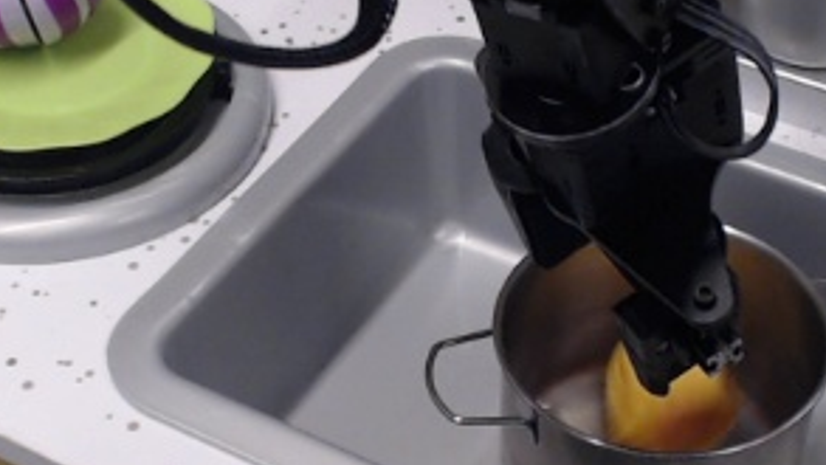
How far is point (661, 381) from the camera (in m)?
0.44
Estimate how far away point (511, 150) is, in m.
0.45
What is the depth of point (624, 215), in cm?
41.4
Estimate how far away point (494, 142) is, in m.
0.45
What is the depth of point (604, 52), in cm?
36.2
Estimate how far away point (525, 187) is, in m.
0.45
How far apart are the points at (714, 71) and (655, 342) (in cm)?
6.7
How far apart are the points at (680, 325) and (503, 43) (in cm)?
8.8
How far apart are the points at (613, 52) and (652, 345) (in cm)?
8.3
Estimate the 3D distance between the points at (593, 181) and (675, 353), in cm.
5.4
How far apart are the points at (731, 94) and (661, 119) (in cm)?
2.1
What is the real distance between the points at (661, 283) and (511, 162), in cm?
6.7
